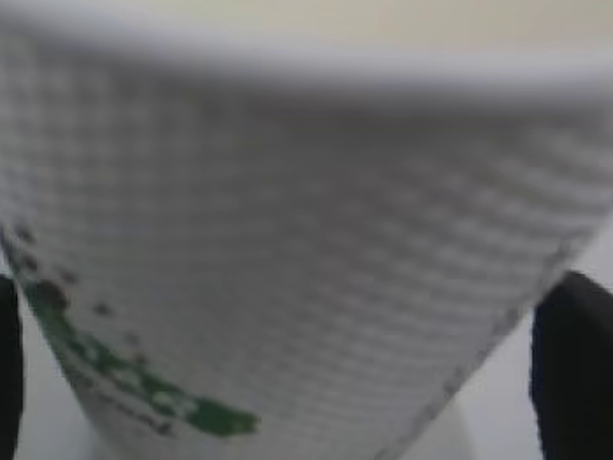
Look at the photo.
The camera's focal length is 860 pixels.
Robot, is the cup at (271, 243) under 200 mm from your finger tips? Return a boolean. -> True
